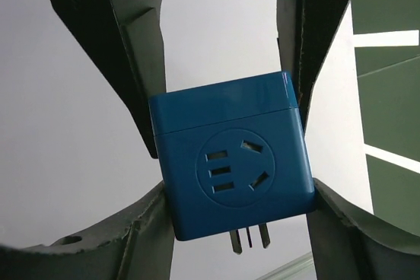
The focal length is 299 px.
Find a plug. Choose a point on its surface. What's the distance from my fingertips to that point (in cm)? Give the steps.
Where the fingertips would meet: at (243, 182), depth ~ 14.9 cm
Plug: at (232, 159), depth ~ 11.4 cm
Ahead = object depth - fingertip depth = 11.4 - 14.9 = -3.5 cm
Right of the fingertips ~ -0.4 cm
Down from the fingertips ~ -1.4 cm
Straight-line distance = sqrt(ahead**2 + right**2 + down**2) = sqrt((-3.5)**2 + (-0.4)**2 + (-1.4)**2) = 3.8 cm
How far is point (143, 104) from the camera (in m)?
0.132
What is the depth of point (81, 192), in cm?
62.2
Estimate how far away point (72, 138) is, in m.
0.590
